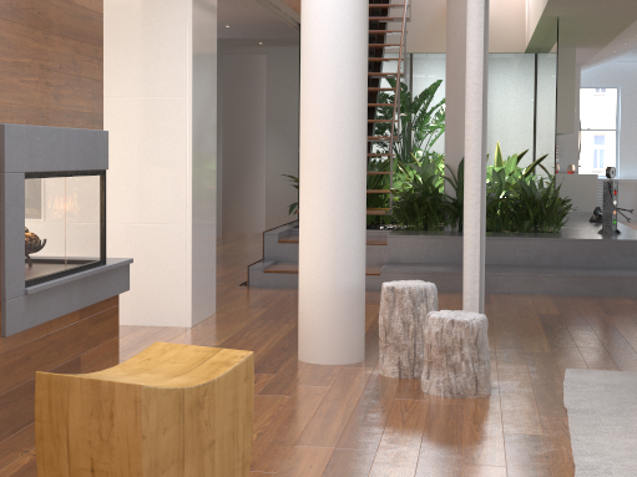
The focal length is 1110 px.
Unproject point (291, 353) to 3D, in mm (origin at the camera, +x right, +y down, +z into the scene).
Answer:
(-138, 579, 5601)

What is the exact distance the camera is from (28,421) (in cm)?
408

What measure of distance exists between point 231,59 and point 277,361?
9.21 metres

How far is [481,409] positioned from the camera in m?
4.39

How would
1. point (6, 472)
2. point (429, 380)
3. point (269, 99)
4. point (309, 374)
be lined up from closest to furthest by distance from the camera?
point (6, 472) → point (429, 380) → point (309, 374) → point (269, 99)

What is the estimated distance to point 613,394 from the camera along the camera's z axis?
4667 millimetres

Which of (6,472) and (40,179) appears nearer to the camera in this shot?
(6,472)

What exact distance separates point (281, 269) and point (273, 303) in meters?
0.95

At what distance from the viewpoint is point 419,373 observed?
16.3 feet

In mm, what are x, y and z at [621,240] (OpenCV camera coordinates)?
(2348, 19, 8542)

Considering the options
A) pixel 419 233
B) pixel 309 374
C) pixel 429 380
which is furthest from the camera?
pixel 419 233

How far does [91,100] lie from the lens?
15.3ft

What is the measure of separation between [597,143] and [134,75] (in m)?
12.7

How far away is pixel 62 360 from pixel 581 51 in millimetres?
10015

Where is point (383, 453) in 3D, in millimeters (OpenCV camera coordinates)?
(218, 724, 3725)

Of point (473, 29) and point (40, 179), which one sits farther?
point (473, 29)

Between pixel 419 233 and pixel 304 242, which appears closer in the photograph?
pixel 304 242

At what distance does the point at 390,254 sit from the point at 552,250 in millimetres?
1270

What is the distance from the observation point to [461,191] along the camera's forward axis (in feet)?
29.9

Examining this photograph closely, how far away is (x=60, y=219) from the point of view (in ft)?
14.3

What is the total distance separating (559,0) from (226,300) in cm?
371

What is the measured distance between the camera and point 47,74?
13.7 feet

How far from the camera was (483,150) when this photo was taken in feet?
17.7
